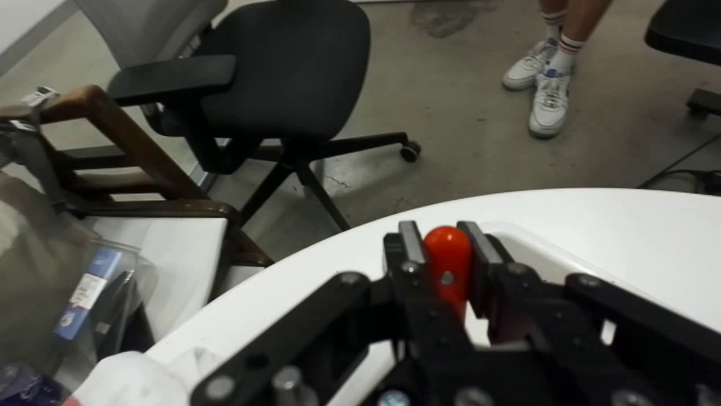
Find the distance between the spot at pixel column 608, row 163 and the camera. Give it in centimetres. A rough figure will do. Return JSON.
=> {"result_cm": 124}
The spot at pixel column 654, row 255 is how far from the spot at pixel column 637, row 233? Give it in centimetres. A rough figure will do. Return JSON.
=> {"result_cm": 2}
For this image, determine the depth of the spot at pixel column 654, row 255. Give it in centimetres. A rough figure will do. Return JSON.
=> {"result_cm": 30}
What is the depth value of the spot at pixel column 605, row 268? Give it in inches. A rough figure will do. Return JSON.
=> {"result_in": 12}
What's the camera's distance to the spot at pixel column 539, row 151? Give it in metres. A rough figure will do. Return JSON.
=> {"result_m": 1.32}
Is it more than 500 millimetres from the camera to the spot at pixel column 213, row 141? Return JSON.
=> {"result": true}
